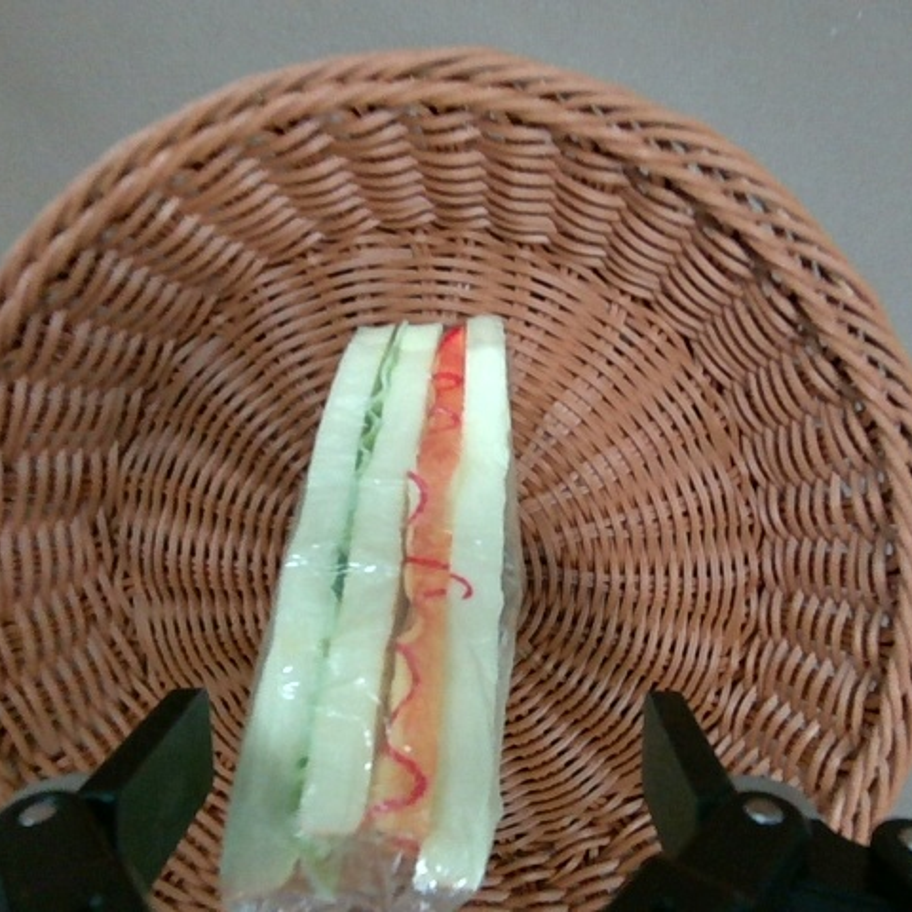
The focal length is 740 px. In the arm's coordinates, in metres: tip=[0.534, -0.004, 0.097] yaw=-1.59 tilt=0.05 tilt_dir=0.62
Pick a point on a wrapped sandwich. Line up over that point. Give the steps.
Wrapped sandwich: at (398, 627)
Spot straight below the gripper: (433, 701)
Gap right in the picture ≈ -0.007 m
Gap up in the picture ≈ 0.019 m
Picture right, in the arm's axes = (cos(yaw), sin(yaw)) = (cos(-1.59), sin(-1.59)) = (-0.019, -1.000)
Picture up, in the arm's axes = (-sin(yaw), cos(yaw)) = (1.000, -0.019)
Move = gap right * picture right + gap up * picture up = -0.007 * (-0.019, -1.000) + 0.019 * (1.000, -0.019) = (0.019, 0.007) m
New position = tip + move = (0.534, -0.004) + (0.019, 0.007) = (0.553, 0.003) m
Distance to move = sqrt(0.019^2 + 0.007^2) = 0.02025 m
Lined up already (within 0.02 m)? 0.02025 >= 0.02, so no
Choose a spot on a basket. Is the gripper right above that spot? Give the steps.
Basket: at (768, 494)
Spot straight below the gripper: (433, 701)
Gap right in the picture ≈ 0.101 m
Gap up in the picture ≈ 0.033 m
Picture right, in the arm's axes = (cos(yaw), sin(yaw)) = (cos(-1.59), sin(-1.59)) = (-0.019, -1.000)
Picture up, in the arm's axes = (-sin(yaw), cos(yaw)) = (1.000, -0.019)
Move = gap right * picture right + gap up * picture up = 0.101 * (-0.019, -1.000) + 0.033 * (1.000, -0.019) = (0.031, -0.102) m
New position = tip + move = (0.534, -0.004) + (0.031, -0.102) = (0.565, -0.106) m
Distance to move = sqrt(0.031^2 + (-0.102)^2) = 0.107 m
Lined up (within 0.02 m)? 0.107 >= 0.02, so no
